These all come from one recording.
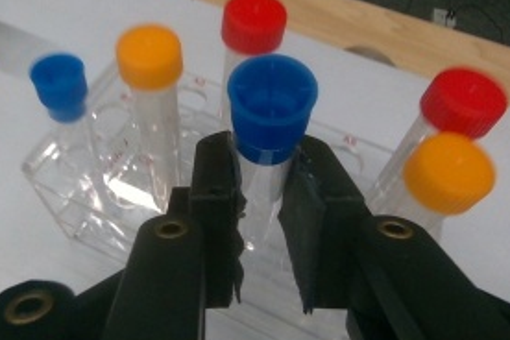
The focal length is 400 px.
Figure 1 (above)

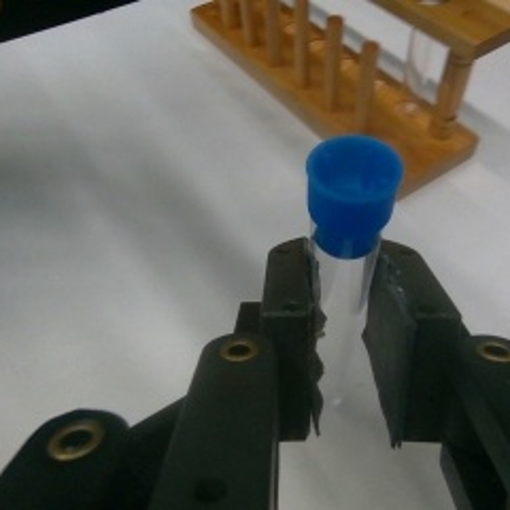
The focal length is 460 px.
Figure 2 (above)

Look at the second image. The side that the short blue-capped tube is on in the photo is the right.
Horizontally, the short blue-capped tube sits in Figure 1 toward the left.
